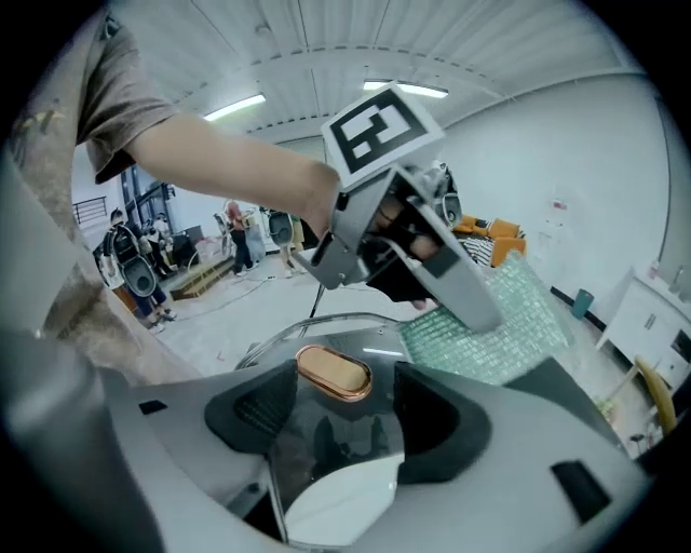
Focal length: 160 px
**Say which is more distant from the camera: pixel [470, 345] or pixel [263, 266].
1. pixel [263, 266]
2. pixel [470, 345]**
1

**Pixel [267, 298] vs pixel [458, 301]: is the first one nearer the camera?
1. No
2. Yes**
1

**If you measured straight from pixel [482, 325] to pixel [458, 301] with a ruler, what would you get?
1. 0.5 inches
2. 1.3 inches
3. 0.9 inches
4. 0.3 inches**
2

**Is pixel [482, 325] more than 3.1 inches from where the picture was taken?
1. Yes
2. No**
1

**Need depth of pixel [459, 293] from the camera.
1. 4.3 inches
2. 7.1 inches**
1

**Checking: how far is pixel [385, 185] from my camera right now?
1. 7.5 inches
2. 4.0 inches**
2

